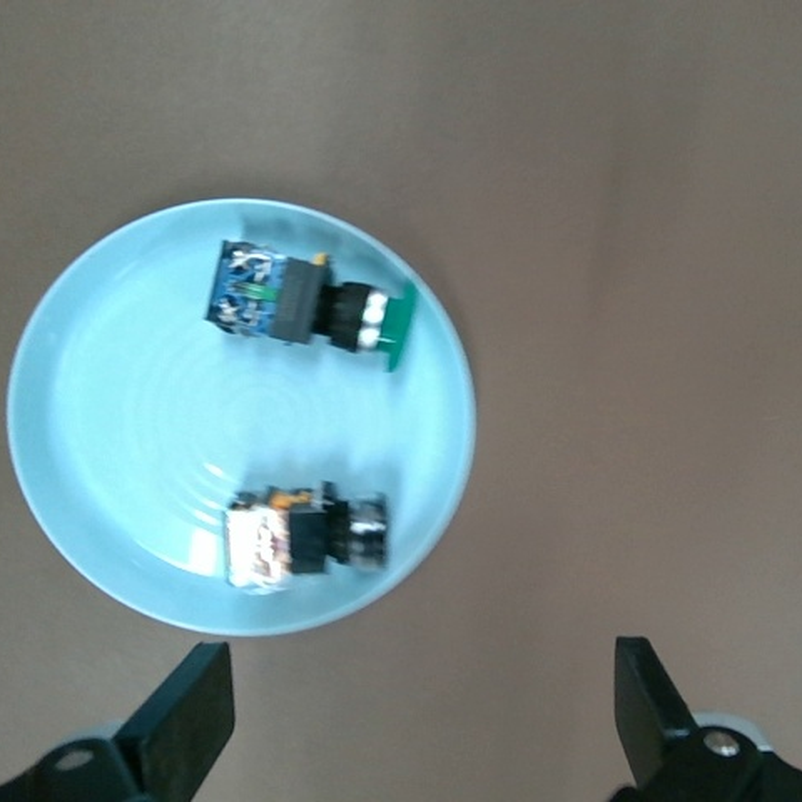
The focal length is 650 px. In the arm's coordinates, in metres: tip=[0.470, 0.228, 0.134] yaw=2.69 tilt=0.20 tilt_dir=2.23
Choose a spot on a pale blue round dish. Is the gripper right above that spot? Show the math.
Pale blue round dish: pixel (146, 413)
Where the gripper would land: (391, 490)
Error right in the picture ≈ -0.103 m
Error up in the picture ≈ 0.041 m
Picture right, in the arm's axes = (cos(yaw), sin(yaw)) = (cos(2.69), sin(2.69)) = (-0.900, 0.436)
Picture up, in the arm's axes = (-sin(yaw), cos(yaw)) = (-0.436, -0.900)
Move = error right × picture right + error up × picture up = -0.103 × (-0.900, 0.436) + 0.041 × (-0.436, -0.900) = (0.075, -0.082) m
Goal = tip + move = (0.470, 0.228) + (0.075, -0.082) = (0.545, 0.146) m
Distance to move = √(0.075² + (-0.082)²) = 0.111 m
Lined up (within 0.02 m)? 0.111 ≥ 0.02, so no
